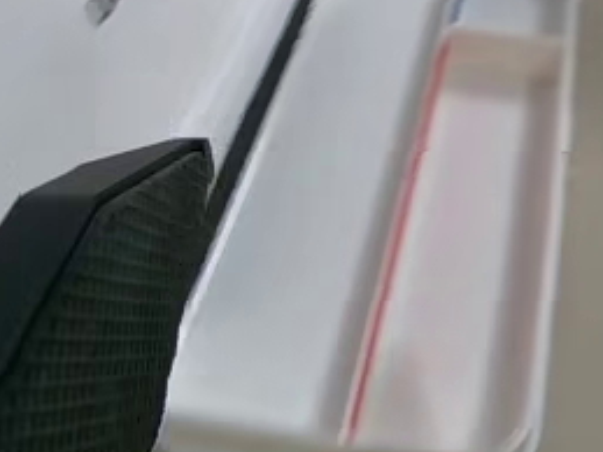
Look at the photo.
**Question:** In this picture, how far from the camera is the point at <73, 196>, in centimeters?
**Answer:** 8.0 centimeters

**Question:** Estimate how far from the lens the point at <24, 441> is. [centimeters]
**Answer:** 6.7 centimeters

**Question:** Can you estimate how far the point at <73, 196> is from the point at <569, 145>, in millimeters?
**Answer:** 188 millimeters

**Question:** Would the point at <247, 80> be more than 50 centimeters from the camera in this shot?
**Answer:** no

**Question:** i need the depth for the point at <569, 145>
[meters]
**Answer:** 0.244 meters

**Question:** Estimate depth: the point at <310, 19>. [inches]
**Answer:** 11.2 inches

